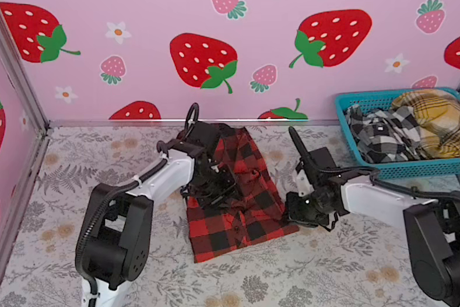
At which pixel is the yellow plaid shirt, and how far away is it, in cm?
(445, 128), 109.2 cm
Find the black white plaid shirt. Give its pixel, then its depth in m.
(392, 135), 1.077 m
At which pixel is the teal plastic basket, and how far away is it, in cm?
(421, 132), 110.4 cm
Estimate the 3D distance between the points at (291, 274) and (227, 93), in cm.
52.8
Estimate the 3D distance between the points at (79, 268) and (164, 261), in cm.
35.5
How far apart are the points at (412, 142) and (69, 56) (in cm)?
90.7
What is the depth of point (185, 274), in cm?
94.1
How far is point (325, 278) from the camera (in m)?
0.938
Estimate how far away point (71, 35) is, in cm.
105.8
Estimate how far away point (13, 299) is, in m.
0.909
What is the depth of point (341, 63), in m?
1.122
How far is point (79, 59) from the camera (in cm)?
110.8
